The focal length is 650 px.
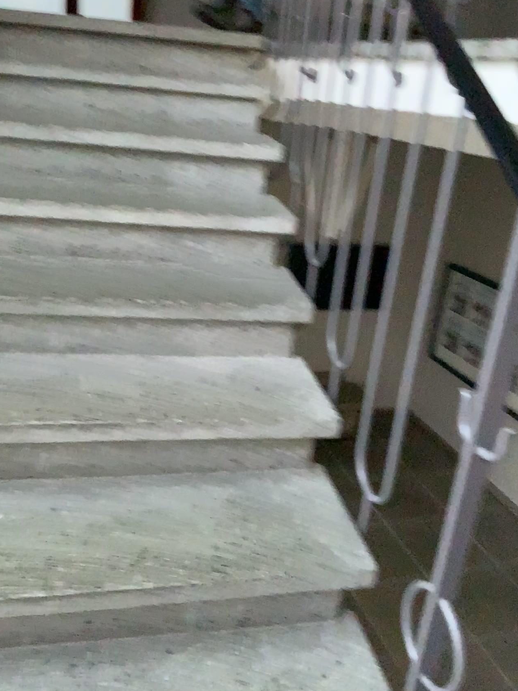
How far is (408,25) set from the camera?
2.19 m

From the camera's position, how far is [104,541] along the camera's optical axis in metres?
1.25

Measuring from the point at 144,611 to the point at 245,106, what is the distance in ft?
5.70

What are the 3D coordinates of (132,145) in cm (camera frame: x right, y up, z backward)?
(-39, 62, -200)

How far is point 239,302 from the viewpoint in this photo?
1706 millimetres

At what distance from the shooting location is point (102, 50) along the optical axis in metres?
2.44

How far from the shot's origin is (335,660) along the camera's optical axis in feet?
4.21

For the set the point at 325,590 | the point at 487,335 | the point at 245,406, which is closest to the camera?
the point at 487,335

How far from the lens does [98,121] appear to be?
7.20 ft

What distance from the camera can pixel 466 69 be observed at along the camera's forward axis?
1.77m

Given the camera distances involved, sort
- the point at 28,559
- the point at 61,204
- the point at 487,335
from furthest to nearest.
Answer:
the point at 61,204 → the point at 28,559 → the point at 487,335

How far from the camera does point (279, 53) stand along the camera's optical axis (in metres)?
2.23

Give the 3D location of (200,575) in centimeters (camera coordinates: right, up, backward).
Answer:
(-11, -42, -121)

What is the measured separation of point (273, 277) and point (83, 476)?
2.46 feet

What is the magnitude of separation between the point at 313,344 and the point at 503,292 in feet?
2.82

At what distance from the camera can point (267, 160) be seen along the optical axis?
2.18 meters

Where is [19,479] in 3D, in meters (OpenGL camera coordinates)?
(-0.51, -0.29, -1.40)

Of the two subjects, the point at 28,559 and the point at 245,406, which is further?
the point at 245,406

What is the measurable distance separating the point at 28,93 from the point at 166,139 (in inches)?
21.7

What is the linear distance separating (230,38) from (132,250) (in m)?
1.15

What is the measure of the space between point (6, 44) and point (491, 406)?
2.24 meters

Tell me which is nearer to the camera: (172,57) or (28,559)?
(28,559)
